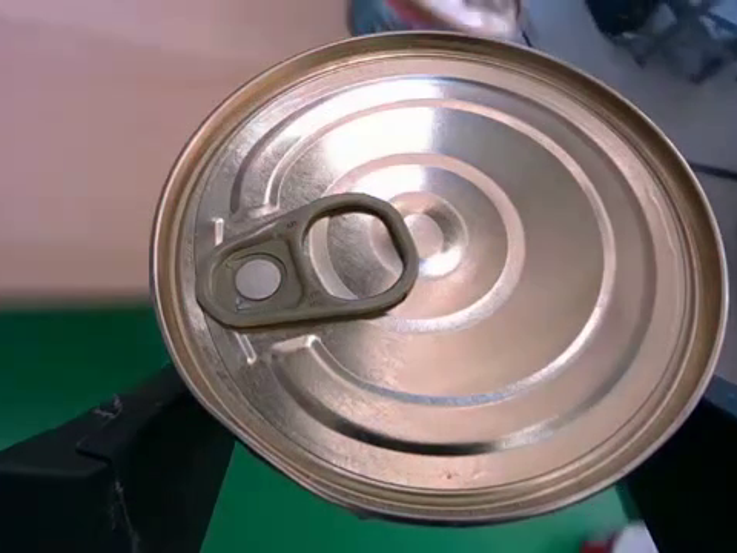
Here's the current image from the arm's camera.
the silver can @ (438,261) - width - 3.6in
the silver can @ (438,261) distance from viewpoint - 3.3in
